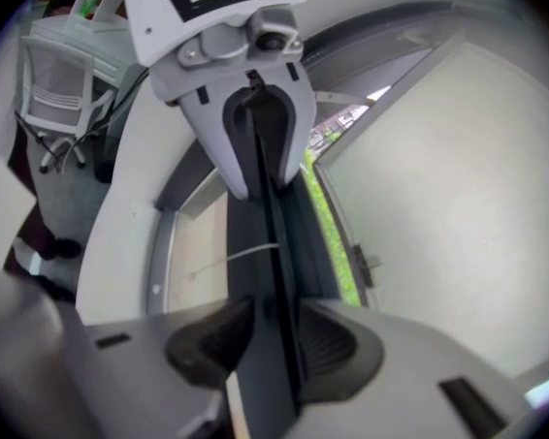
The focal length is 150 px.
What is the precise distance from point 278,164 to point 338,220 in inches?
13.37

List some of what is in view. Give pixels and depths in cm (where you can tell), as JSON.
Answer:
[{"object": "rail", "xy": [264, 194], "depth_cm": 15.2}, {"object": "white chair", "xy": [55, 87]}, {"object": "thin pale cord", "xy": [259, 247]}]

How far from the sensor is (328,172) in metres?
0.525

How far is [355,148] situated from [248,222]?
47.7 cm

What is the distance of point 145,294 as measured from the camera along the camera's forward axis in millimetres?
456

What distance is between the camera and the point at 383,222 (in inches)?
12.83

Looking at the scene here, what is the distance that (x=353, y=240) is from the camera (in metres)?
0.371

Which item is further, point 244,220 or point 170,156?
point 170,156

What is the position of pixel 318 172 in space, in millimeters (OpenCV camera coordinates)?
(161, -171, 512)

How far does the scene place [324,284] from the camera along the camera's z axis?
0.106 meters

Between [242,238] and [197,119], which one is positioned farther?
[242,238]

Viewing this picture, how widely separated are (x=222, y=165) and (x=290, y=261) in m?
0.097

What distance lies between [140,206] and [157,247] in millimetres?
243

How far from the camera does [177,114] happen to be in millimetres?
356

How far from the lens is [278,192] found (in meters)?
0.152

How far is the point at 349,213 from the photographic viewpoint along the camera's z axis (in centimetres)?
41.4

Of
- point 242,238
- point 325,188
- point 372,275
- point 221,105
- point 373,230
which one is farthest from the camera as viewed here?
point 325,188

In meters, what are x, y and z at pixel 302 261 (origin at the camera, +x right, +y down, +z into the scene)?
(0.023, 0.035, 0.119)
